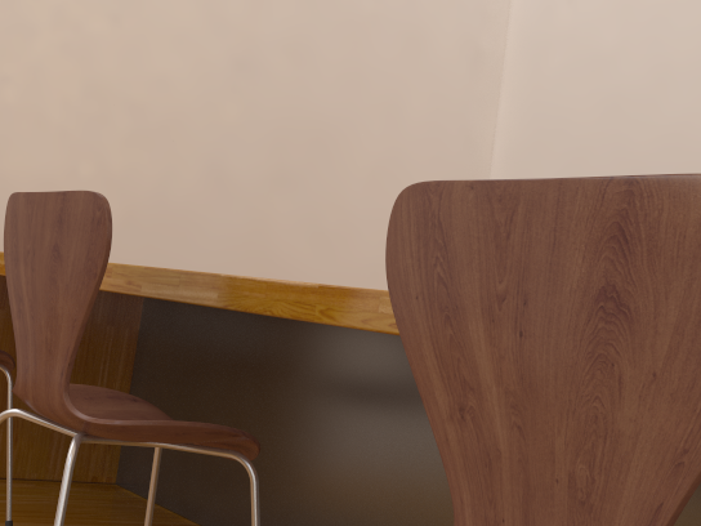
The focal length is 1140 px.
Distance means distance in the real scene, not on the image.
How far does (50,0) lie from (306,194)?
1222 millimetres

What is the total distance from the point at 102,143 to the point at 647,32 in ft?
6.83

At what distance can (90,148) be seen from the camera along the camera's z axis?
12.5 ft

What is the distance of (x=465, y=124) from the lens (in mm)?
4839

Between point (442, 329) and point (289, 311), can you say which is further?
point (289, 311)

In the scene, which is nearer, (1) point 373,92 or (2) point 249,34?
(2) point 249,34

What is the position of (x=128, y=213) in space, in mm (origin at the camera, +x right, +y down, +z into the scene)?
(-771, -171, 3919)

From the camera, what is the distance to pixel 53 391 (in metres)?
1.58

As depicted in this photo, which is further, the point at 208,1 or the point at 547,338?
the point at 208,1

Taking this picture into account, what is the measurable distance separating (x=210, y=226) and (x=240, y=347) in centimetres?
126

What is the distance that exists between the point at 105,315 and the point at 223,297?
5.87 ft

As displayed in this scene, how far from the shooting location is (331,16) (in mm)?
4404

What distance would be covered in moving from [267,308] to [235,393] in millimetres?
1428

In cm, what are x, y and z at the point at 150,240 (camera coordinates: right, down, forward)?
(-70, -8, 398)

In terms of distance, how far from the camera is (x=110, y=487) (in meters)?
3.31

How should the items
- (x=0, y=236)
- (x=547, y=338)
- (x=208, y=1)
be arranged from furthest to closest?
1. (x=208, y=1)
2. (x=0, y=236)
3. (x=547, y=338)

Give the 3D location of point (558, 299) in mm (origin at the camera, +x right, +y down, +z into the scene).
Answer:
(145, 25, 822)

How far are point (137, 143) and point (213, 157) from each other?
0.31 meters

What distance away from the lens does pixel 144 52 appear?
3929 millimetres

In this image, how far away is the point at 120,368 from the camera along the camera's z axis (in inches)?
132

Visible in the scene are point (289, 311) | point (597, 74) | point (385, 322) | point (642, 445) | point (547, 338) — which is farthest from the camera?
point (597, 74)

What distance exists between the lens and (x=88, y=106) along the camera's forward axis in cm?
381

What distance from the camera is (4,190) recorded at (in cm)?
365
